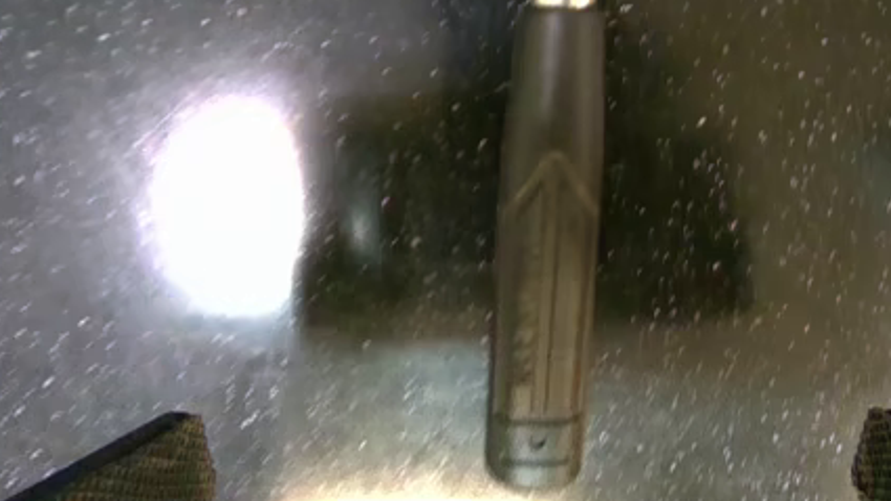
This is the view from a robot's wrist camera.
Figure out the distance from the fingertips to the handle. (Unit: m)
The distance separating the handle from the fingertips is 0.021 metres.
